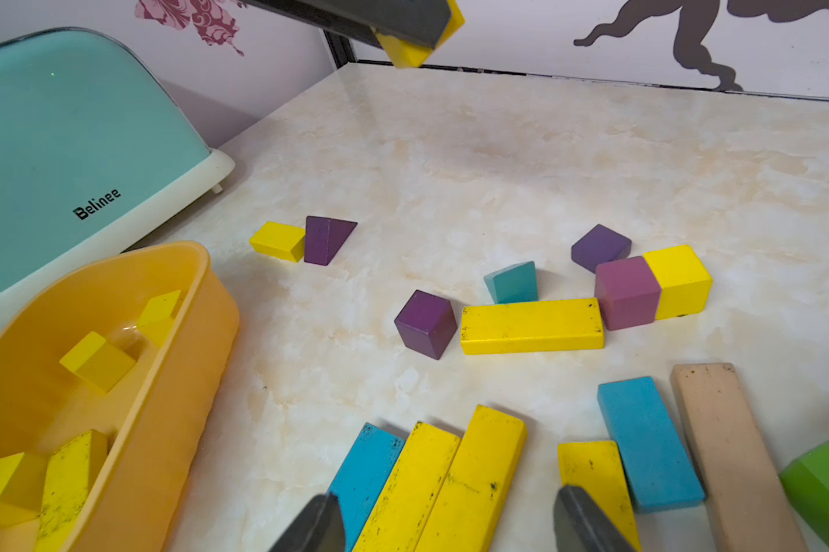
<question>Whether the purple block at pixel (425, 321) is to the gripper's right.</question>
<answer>Nope</answer>
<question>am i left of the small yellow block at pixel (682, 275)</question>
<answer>Yep</answer>
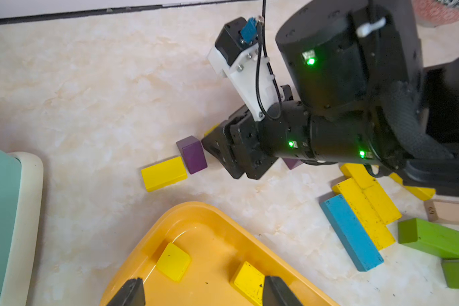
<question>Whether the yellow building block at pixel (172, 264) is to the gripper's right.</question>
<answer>Nope</answer>
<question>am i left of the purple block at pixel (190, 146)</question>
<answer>Nope</answer>
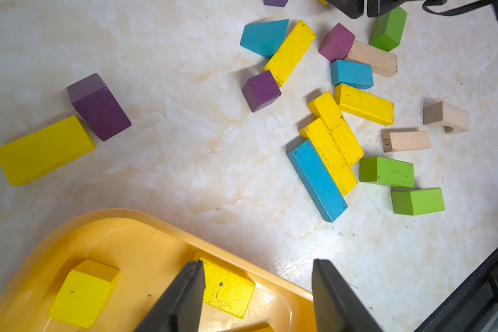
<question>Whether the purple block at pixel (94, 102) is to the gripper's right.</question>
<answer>Nope</answer>
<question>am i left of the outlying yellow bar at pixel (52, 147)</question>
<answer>Nope</answer>
